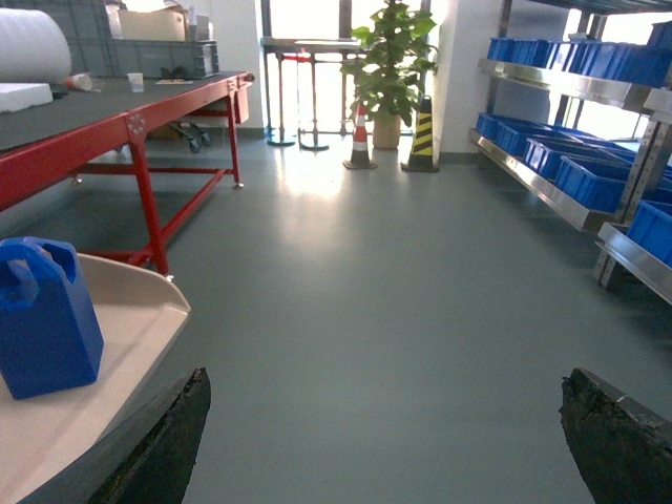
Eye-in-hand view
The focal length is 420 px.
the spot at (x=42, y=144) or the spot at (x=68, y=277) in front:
the spot at (x=68, y=277)
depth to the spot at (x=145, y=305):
33.0 centimeters
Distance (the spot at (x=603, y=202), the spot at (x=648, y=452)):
230.3 centimeters
